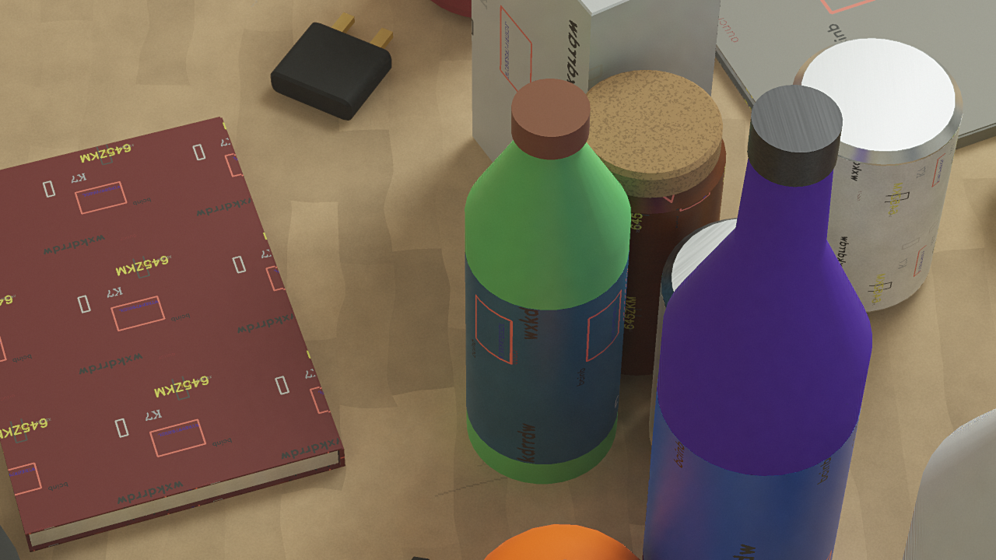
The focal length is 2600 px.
* **distance from camera to the book at <146, 338>:** 45.4 in
* **nearer item, the plug at <333, 68> vs the bottle at <762, 362>:** The bottle
* **viewer distance to the spot at pixel <380, 469>:** 44.4 in
* **camera-to-spot at pixel <871, 13> distance:** 50.7 in
* **viewer distance to the can at <887, 161>:** 43.2 in
* **measured depth of the spot at pixel <798, 540>:** 38.7 in
